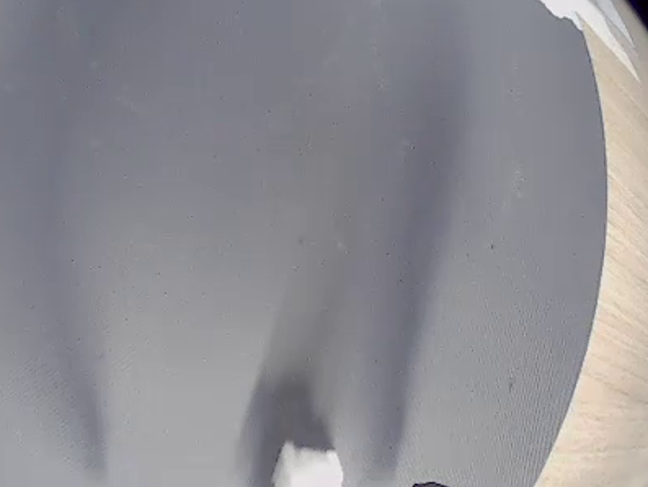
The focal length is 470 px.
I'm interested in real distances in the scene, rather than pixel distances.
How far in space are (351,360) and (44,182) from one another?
0.07 meters

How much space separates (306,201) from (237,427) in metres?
0.05

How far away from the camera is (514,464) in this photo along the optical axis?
9.7 cm

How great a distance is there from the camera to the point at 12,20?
80mm

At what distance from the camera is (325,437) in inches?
3.51

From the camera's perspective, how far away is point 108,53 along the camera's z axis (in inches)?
3.33

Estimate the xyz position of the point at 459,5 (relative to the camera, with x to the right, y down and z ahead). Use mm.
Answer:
(40, -66, 99)

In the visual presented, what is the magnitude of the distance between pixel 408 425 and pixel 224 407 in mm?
40

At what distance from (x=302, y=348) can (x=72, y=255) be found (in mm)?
50

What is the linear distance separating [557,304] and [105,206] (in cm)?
10.8

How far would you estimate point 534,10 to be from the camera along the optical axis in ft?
0.34

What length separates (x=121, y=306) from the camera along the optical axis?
3.30 inches

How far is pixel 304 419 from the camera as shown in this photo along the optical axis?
0.09 m

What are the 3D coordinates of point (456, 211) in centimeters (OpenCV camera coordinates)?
(2.9, -0.7, 9.5)

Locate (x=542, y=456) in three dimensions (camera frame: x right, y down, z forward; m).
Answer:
(0.066, 0.059, 0.099)

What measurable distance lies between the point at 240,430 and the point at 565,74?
13.3cm

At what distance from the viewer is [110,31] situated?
0.278ft

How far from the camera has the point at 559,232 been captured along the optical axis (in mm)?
100
